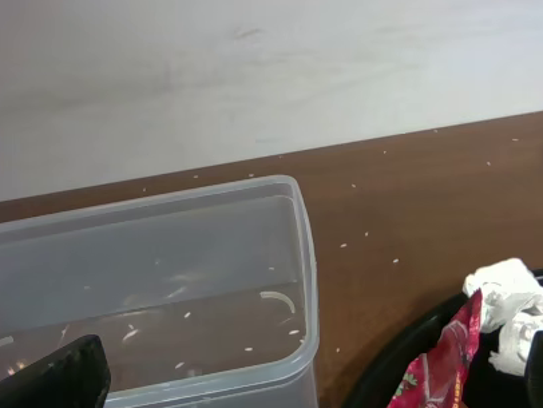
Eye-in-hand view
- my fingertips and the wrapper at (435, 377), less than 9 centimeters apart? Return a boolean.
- false
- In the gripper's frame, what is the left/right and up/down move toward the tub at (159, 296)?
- left: 13.9 centimeters, down: 16.4 centimeters
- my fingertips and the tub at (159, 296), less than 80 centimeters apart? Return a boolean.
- true
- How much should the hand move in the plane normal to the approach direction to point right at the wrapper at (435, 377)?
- right: 6.8 centimeters, down: 13.1 centimeters
